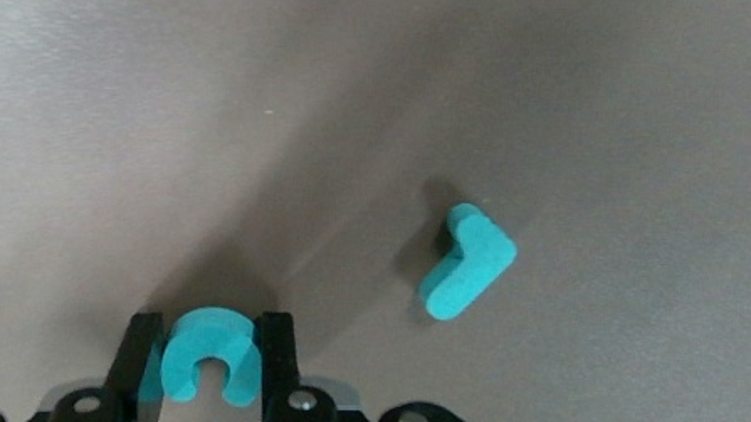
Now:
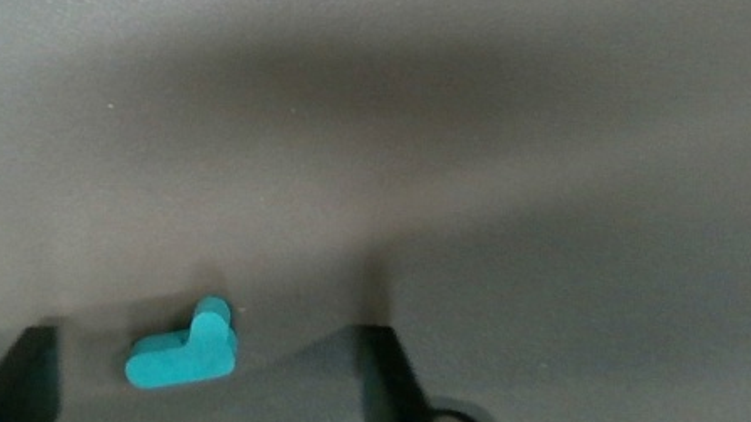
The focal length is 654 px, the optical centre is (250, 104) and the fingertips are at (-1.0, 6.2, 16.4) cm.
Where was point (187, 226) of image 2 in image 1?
[404, 155]
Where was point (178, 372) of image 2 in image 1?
[474, 284]
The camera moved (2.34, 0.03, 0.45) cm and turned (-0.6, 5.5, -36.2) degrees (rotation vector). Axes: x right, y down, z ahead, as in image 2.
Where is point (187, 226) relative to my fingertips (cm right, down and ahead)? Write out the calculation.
In image 1: (404, 155)
Lens distortion: small
With the camera's turn undone = (404, 155) rotated by (0.6, -5.5, 36.2) degrees = (286, 209)
Parallax in x = 286 - 187 = 99 px
Pixels from centre = 286 - 250 = 36 px
Depth = (focal length × move right - pixels from centre × move ahead) / parallax = (654 × 2.34 - 36 × 0.45) / 99 = (1530.36 - 16.2) / 99 = 1514.16 / 99 = 15.3 cm
Right of the camera = (x - centre x) × depth / focal length = (187 - 250) × 15.3 / 654 = -1.5 cm
Down from the camera = (y - centre y) × depth / focal length = (226 - 104) × 15.3 / 654 = 2.9 cm
From the fingertips = (right, down, depth) - fingertips = (-1.5, 2.9, 15.3) - (-1.0, 6.2, 16.4) = (-0.5, -3.3, -1.1) cm
Between the fingers? no
